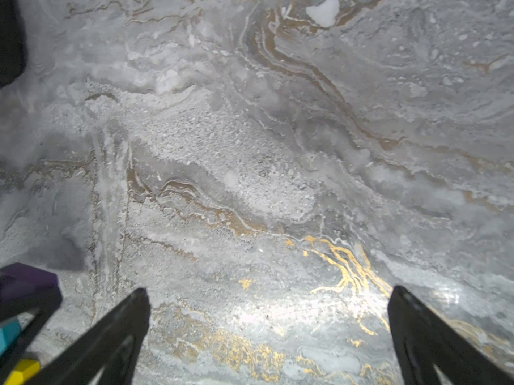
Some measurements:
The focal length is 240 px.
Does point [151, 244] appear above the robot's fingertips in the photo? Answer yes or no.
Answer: Yes
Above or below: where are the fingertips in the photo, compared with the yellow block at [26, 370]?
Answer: Above
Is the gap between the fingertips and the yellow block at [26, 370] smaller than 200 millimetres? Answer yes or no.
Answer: No
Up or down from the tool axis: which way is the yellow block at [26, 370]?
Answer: Down
